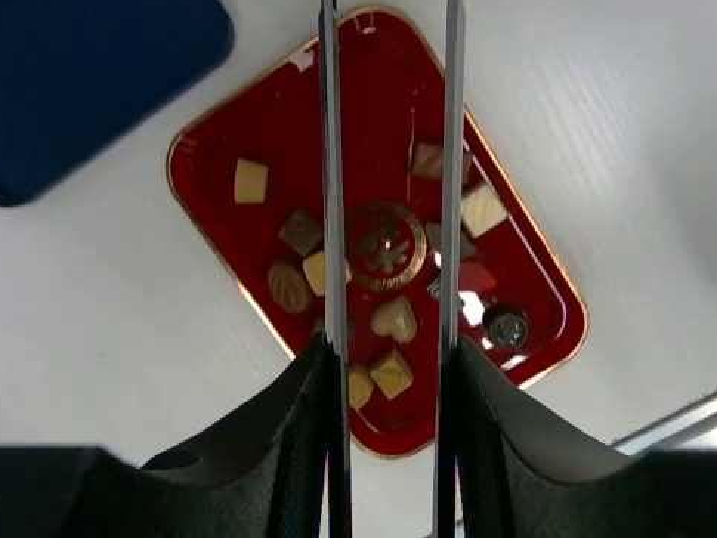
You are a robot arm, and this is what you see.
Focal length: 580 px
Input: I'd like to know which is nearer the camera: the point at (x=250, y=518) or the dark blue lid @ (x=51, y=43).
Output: The point at (x=250, y=518)
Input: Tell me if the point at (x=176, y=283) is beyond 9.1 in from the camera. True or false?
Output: True
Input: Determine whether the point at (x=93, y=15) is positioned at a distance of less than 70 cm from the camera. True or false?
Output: True
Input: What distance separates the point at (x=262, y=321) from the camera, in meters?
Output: 0.374 m
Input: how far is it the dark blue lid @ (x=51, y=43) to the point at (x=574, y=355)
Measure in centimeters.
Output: 36.0 cm
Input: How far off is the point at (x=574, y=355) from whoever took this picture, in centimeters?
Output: 34.3 cm
